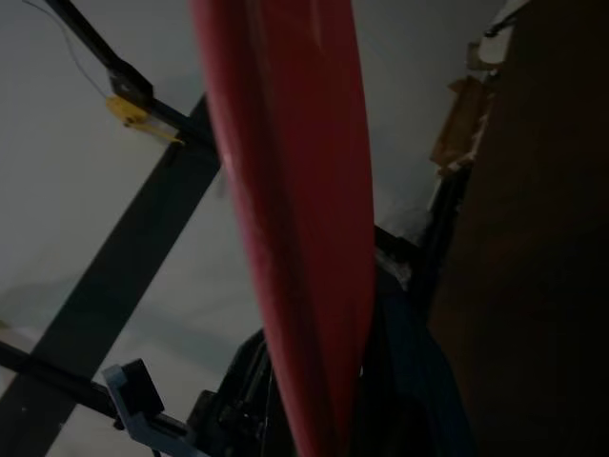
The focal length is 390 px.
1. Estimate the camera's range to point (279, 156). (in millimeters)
Point (279, 156) has a depth from the camera of 64 millimeters.
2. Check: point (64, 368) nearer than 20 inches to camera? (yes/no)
no
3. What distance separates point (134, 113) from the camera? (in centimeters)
The distance between the lens and point (134, 113) is 86.3 centimeters.
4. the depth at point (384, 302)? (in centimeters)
Point (384, 302) lies at roughly 8.1 centimeters from the camera.
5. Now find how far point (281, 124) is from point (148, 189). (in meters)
The estimated distance from point (281, 124) to point (148, 189) is 0.979 meters.
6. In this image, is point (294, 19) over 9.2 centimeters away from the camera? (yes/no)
no
